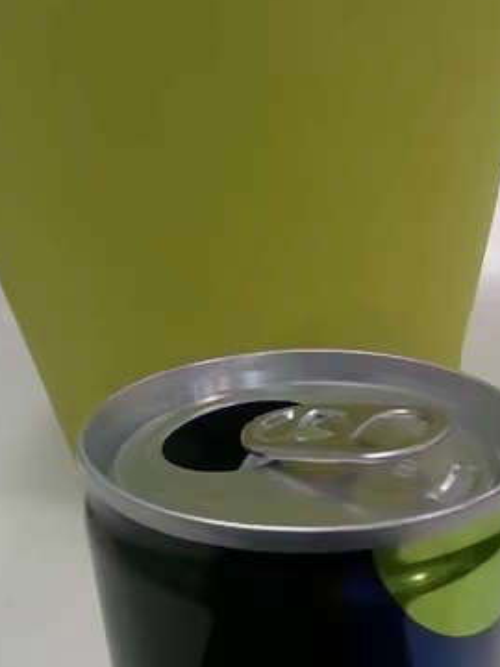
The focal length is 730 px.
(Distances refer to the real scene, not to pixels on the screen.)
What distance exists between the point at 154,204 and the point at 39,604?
12.0 cm

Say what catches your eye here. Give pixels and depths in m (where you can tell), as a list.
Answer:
- green bin (221, 115): 0.164 m
- can (304, 616)

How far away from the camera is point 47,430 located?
0.940 feet

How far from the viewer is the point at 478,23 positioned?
17.2 centimetres

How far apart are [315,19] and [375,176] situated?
39mm

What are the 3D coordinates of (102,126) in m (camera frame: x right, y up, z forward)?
(-0.032, 0.045, 0.169)

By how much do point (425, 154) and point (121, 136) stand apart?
0.072m

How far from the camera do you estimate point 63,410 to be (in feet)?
0.810

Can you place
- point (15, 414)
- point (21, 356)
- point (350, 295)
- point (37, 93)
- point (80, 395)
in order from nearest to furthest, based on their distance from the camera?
point (37, 93) < point (350, 295) < point (80, 395) < point (15, 414) < point (21, 356)

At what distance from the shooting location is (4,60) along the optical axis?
169 millimetres

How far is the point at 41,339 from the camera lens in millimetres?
229

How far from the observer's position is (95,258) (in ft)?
0.631

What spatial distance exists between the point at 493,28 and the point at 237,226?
76mm

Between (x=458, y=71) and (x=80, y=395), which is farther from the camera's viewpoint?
(x=80, y=395)

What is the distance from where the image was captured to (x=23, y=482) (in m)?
0.260

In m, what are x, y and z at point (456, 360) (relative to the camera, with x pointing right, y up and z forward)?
(0.071, -0.009, 0.249)

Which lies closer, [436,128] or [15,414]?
[436,128]

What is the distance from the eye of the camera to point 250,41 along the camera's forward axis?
156 mm
